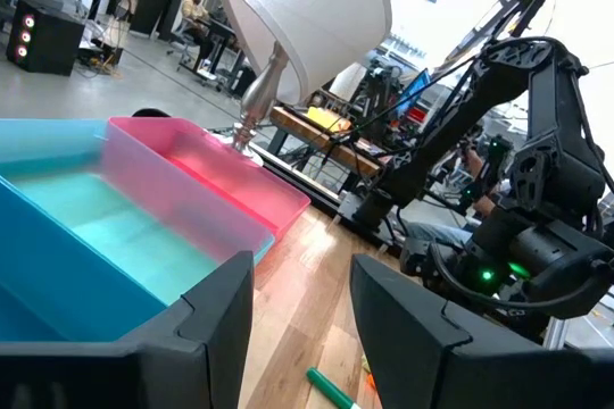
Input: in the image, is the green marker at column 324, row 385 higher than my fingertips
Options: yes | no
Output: no
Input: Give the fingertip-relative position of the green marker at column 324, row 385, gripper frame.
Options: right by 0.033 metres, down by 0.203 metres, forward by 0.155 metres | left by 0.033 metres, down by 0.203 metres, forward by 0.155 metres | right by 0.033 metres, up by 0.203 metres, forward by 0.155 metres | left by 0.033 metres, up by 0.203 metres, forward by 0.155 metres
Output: right by 0.033 metres, down by 0.203 metres, forward by 0.155 metres
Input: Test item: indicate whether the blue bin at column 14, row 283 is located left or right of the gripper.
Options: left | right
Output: left
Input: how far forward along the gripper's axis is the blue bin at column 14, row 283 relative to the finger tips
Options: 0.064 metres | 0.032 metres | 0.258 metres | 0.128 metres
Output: 0.128 metres
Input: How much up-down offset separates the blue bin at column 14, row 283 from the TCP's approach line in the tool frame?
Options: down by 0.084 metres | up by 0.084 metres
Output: down by 0.084 metres
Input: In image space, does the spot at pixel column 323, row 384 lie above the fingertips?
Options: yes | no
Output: no
